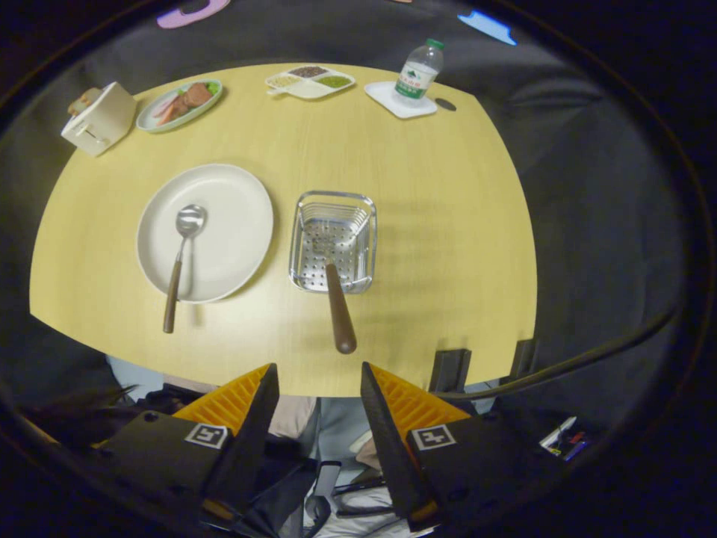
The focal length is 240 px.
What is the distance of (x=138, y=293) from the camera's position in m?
0.248

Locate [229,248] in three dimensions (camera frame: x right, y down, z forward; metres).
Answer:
(-0.166, -0.032, 0.286)

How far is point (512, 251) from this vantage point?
1.228 feet

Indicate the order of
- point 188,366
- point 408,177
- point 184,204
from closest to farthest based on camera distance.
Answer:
point 188,366
point 184,204
point 408,177

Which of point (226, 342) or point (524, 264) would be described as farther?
point (524, 264)

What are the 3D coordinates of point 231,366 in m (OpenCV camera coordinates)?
(-0.160, 0.144, 0.261)

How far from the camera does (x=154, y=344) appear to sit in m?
0.240

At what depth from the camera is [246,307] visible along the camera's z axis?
0.918ft

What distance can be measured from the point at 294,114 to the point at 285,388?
507mm

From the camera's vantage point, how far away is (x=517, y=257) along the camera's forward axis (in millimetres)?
374

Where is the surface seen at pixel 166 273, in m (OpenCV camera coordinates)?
(-0.258, 0.005, 0.258)

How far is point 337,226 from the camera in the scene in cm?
30.7

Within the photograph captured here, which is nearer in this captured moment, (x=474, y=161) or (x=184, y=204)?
(x=184, y=204)

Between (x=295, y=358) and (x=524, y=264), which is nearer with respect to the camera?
(x=295, y=358)

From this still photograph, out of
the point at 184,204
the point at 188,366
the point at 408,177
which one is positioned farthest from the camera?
the point at 408,177

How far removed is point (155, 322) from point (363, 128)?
48.7cm

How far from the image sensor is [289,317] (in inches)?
11.33

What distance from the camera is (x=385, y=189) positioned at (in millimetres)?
346

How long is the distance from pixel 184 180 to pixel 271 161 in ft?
0.452

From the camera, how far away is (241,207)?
297 millimetres

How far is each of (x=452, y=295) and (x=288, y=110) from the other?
462 mm

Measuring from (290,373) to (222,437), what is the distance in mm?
239

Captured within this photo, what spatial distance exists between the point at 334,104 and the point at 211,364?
54.7 centimetres
